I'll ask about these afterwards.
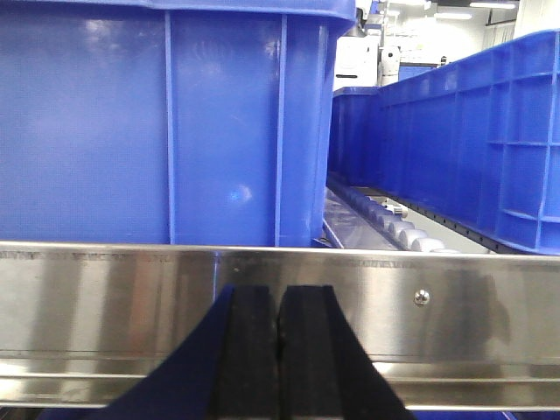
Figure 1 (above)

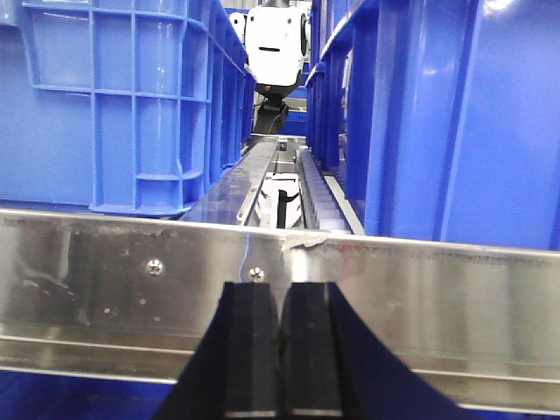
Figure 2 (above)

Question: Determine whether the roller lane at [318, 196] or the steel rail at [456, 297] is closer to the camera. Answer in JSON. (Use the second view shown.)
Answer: {"estimate": "steel rail"}

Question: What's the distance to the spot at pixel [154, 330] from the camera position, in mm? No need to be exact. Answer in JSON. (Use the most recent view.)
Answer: {"estimate_mm": 244}

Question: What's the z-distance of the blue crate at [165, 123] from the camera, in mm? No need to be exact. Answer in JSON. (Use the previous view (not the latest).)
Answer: {"estimate_mm": 242}

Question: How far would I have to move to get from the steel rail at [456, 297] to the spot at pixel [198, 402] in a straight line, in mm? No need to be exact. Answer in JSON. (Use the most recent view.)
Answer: {"estimate_mm": 201}

